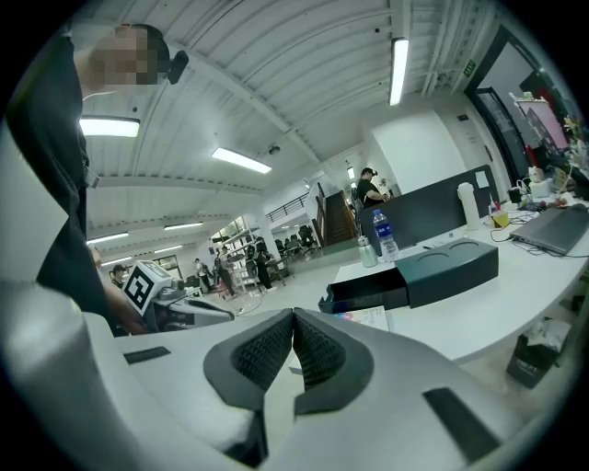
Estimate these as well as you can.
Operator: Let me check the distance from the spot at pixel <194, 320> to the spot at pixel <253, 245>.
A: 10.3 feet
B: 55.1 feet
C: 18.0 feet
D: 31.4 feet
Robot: A: 10.3 feet
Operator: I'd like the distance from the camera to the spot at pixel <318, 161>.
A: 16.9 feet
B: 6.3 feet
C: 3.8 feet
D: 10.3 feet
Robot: D: 10.3 feet
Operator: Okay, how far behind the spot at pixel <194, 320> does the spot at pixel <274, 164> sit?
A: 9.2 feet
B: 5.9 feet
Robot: A: 9.2 feet
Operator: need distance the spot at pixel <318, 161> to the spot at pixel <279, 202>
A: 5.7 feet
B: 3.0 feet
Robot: A: 5.7 feet
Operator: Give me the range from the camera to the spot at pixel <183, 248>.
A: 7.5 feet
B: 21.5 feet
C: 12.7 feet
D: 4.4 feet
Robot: C: 12.7 feet
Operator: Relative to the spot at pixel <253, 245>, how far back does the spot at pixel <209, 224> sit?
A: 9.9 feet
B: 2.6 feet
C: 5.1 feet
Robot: B: 2.6 feet
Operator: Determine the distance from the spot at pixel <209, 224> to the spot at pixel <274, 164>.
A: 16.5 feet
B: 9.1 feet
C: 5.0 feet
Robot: B: 9.1 feet
